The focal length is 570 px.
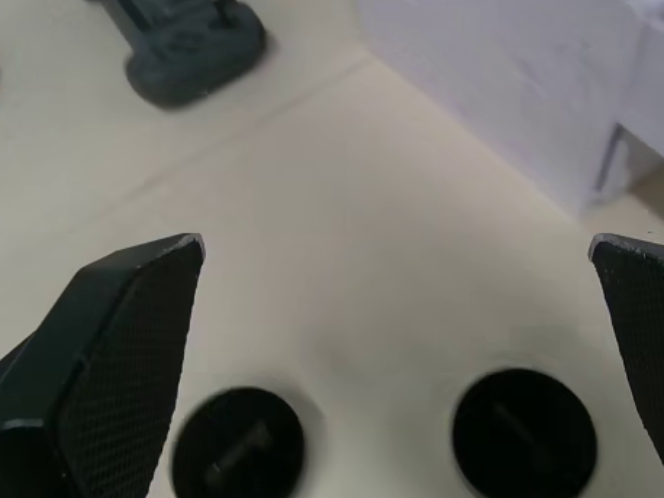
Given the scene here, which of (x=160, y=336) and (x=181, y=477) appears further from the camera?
(x=181, y=477)

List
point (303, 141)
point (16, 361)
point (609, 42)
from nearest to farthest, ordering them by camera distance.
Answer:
point (16, 361) → point (609, 42) → point (303, 141)

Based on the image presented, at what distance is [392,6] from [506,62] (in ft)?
0.292

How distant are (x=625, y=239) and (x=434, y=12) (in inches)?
8.60

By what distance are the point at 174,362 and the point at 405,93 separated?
287mm

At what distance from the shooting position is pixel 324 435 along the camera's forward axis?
9.40 inches

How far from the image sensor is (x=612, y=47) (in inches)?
7.84

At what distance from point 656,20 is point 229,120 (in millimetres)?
243

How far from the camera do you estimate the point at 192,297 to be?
0.316 ft

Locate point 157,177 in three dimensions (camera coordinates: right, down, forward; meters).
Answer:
(-0.103, -0.043, 0.337)

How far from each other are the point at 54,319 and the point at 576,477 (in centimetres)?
18.3

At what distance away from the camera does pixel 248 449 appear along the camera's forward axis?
21.6 cm

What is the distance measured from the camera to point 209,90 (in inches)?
14.37

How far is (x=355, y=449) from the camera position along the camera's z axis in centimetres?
23.4

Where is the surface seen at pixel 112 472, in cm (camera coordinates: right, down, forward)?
(-2.5, 2.6, 6.8)

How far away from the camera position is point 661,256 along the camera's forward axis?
0.081 meters

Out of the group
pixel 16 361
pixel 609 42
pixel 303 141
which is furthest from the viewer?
pixel 303 141

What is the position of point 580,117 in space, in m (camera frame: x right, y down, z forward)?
(0.104, -0.055, 0.233)

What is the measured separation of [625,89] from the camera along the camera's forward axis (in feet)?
0.688

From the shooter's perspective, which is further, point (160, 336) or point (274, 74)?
point (274, 74)

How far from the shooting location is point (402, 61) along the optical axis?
0.338 m

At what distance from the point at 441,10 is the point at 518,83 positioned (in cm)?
5.5

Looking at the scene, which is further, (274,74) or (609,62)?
(274,74)
